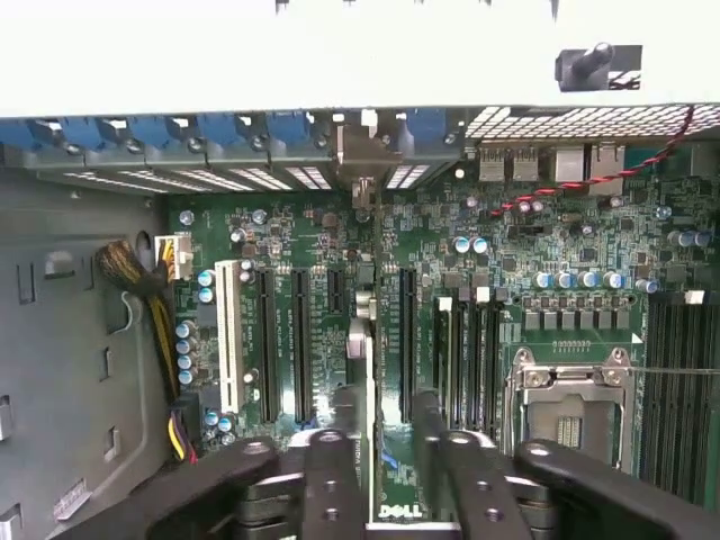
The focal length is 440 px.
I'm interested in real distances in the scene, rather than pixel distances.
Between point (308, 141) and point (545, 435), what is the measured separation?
0.724 feet

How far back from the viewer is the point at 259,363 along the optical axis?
0.845 feet

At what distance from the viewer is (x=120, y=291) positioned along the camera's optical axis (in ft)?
0.70

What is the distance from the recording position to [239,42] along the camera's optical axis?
0.325 feet

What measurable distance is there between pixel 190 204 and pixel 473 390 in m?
0.20

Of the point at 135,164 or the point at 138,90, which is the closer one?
the point at 138,90

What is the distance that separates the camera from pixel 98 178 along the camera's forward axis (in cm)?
16.8

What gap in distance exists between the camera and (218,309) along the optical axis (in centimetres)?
24.1

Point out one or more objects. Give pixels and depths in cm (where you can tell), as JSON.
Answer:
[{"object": "green motherboard", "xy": [506, 258], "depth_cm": 25.1}, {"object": "empty processor socket", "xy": [568, 411], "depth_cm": 25.8}, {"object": "gpu", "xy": [360, 338]}]

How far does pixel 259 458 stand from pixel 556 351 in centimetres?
21.0

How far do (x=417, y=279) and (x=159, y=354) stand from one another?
153 mm

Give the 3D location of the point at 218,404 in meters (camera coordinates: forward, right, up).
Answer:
(0.258, -0.082, -0.075)

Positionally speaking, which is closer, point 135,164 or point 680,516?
point 680,516

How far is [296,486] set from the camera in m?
0.10

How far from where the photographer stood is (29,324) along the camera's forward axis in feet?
0.51

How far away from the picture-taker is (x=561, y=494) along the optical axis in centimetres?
9.1

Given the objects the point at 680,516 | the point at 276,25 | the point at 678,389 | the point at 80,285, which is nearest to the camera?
the point at 680,516

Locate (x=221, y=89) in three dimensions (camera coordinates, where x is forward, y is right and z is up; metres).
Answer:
(0.100, -0.031, 0.043)
